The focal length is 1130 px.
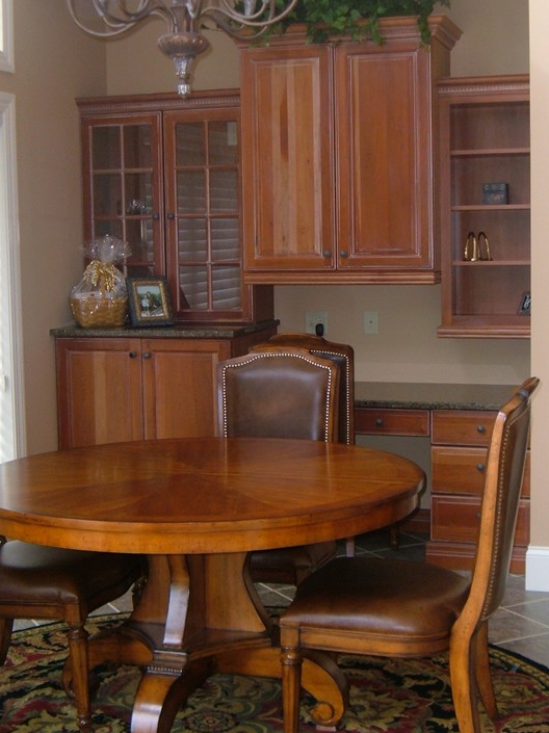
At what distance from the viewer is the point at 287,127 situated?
4.86m

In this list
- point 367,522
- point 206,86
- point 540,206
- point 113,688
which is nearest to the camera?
point 367,522

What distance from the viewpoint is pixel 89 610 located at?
3.25 meters

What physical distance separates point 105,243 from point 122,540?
279 cm

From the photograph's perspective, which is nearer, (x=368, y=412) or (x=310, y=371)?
(x=310, y=371)

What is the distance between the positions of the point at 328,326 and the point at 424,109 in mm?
1278

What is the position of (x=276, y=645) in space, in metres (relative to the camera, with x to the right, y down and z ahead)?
(0.00, 0.80, 3.28)

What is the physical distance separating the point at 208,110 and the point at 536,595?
8.50 ft

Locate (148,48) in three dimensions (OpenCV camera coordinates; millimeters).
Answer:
(-635, -1599, 5651)

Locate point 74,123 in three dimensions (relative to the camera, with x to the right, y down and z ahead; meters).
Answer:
(-0.95, -1.16, 5.35)

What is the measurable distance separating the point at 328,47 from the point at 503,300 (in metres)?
1.38

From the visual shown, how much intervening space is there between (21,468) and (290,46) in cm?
233

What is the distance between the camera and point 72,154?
5.33m

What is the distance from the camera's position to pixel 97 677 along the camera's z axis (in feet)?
11.6

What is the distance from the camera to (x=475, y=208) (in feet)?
15.9

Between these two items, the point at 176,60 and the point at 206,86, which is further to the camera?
the point at 206,86

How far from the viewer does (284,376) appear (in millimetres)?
4057

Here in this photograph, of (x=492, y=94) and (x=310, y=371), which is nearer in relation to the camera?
(x=310, y=371)

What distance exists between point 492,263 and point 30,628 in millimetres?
2406

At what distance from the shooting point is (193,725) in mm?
3278

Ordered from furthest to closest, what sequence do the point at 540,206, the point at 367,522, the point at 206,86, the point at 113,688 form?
the point at 206,86 > the point at 540,206 > the point at 113,688 > the point at 367,522

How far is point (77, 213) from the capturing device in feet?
17.7

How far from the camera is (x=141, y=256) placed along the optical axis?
5.43 metres
